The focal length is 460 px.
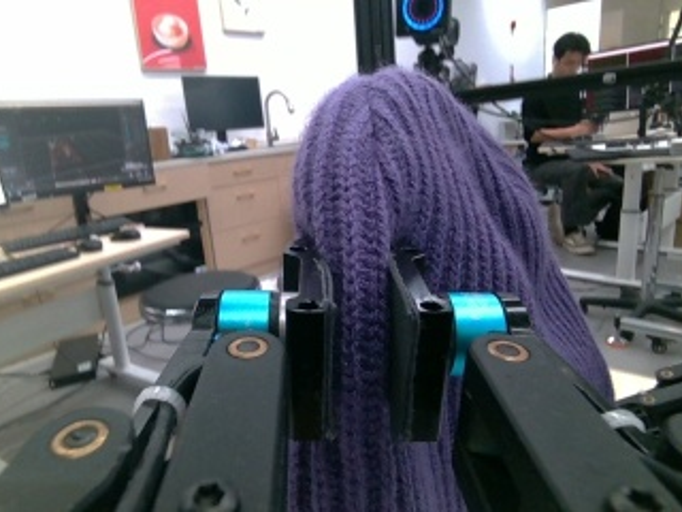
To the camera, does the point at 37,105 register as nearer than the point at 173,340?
Yes

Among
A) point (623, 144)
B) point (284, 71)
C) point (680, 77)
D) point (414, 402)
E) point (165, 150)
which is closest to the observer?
point (414, 402)

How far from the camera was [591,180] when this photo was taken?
10.659 feet

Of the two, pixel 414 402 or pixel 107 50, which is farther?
pixel 107 50

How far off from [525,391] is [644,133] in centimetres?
292.8

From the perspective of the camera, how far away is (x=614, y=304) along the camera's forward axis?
214.4 centimetres

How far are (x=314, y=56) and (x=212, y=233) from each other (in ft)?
6.260

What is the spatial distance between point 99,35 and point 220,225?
1.322 meters

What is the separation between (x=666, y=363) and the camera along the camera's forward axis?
173.3 cm

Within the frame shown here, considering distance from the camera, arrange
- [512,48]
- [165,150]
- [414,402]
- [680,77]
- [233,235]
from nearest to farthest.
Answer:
[414,402] < [680,77] < [165,150] < [233,235] < [512,48]

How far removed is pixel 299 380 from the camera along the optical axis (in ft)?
0.271

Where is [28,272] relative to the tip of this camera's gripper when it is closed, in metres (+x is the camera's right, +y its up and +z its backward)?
(-0.840, -0.037, -1.056)

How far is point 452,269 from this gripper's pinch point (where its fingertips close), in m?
0.033

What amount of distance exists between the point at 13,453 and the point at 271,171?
2.086 m

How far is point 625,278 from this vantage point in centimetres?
243.2

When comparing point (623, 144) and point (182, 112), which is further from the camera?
point (182, 112)

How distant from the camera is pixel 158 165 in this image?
2.413 meters

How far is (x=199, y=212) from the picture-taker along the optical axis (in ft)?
8.802

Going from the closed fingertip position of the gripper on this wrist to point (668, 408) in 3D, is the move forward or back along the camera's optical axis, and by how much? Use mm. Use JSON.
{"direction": "forward", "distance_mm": 129}

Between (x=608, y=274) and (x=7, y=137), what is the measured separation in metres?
2.879

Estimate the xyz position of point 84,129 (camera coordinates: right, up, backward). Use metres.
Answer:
(-0.903, 0.446, -1.543)

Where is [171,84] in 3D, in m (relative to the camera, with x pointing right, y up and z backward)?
(-1.118, 1.132, -2.945)

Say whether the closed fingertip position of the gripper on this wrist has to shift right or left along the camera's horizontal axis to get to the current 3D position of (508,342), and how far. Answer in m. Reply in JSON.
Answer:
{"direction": "right", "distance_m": 0.025}

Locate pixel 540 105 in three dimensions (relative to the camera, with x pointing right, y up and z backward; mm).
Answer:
(1300, 988, -3130)

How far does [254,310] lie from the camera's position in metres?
0.087

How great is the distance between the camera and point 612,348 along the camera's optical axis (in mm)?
1866

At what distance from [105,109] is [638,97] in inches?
97.82
